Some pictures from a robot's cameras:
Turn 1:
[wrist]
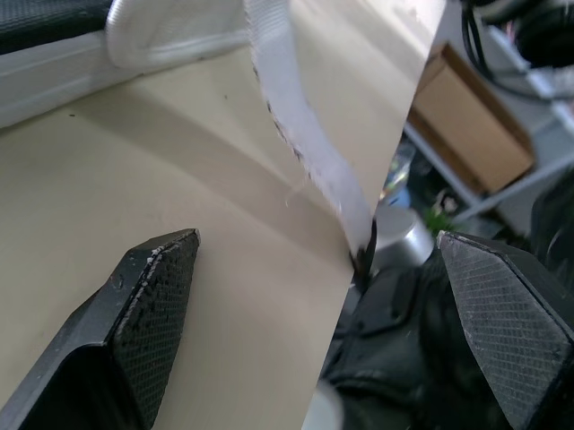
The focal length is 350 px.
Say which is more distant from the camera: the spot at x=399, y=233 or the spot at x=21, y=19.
The spot at x=399, y=233.
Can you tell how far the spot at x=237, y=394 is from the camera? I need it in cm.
Roughly 8.6 centimeters.
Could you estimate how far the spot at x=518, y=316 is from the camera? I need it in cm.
Roughly 6.6 centimeters.
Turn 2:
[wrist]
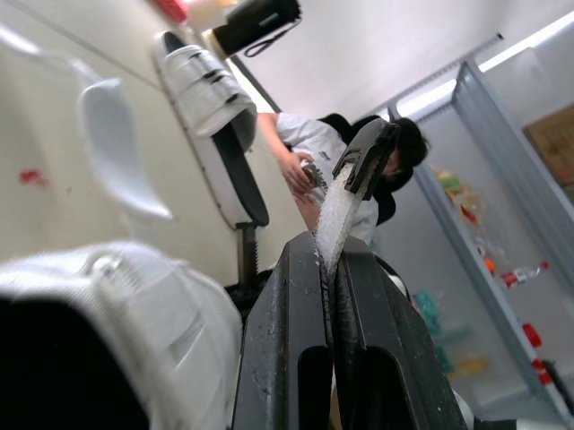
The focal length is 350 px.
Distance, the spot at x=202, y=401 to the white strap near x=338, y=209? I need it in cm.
Roughly 7.9 centimeters.
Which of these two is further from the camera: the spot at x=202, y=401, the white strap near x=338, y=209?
The spot at x=202, y=401.
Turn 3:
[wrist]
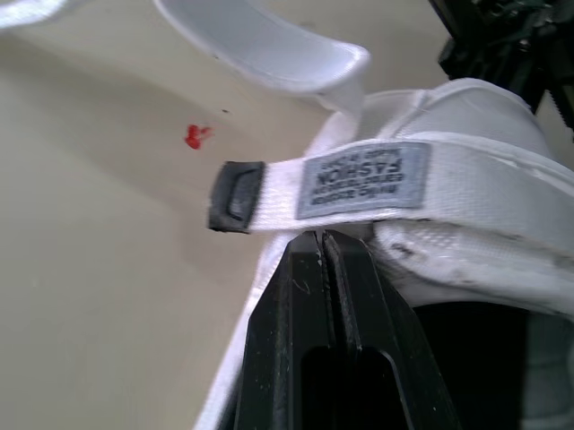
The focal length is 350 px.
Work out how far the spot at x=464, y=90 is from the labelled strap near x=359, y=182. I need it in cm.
Roughly 5.7 centimeters.
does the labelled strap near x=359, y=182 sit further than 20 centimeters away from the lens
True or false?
False.
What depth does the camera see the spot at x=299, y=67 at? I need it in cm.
Roughly 10.1 centimeters.
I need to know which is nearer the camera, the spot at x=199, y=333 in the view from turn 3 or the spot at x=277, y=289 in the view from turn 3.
The spot at x=277, y=289 in the view from turn 3.
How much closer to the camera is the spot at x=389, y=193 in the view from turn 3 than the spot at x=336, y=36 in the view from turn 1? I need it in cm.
16.5 centimeters.
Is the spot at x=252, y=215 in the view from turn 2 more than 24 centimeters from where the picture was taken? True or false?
True.
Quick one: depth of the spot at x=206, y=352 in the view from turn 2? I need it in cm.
Roughly 12.9 centimeters.
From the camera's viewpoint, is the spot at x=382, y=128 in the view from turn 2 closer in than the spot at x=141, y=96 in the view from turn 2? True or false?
True.
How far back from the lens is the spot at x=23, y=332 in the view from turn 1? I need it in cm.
Roughly 7.0 centimeters.
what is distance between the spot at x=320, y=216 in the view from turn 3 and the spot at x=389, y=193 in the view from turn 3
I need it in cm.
Roughly 1.9 centimeters.
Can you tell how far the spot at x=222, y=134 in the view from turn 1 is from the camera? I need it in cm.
Roughly 12.6 centimeters.
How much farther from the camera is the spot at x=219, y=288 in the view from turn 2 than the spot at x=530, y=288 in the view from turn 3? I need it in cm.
10.6 centimeters.
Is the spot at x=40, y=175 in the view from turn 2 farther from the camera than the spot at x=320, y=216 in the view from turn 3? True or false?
True.
